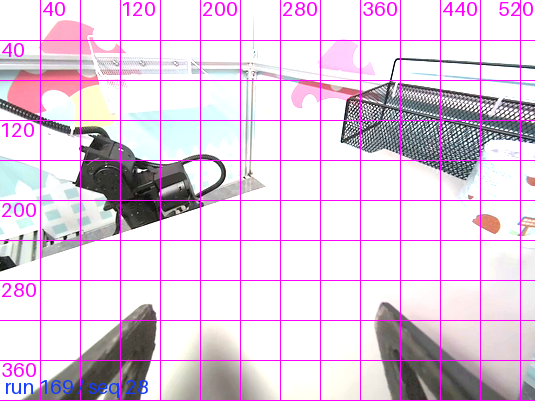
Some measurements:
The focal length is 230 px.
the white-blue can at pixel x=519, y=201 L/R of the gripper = Right
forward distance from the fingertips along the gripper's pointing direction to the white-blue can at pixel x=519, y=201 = 0.09 metres
